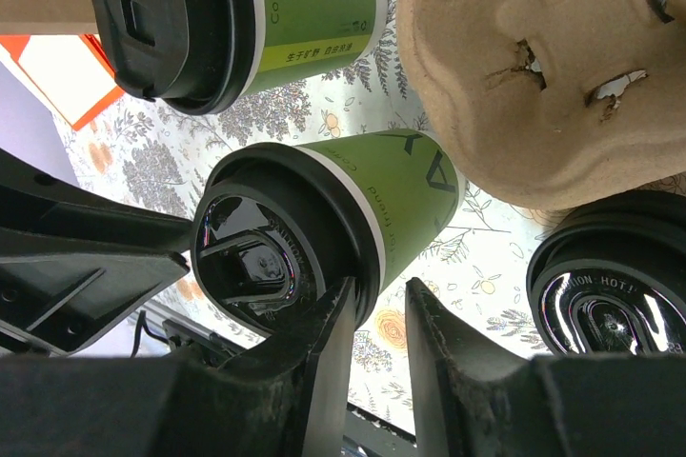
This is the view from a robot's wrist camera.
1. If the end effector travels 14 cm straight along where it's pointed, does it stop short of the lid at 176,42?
no
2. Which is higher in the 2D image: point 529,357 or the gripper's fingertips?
the gripper's fingertips
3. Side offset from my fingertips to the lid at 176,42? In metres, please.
0.072 m left
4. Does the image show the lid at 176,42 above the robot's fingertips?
yes
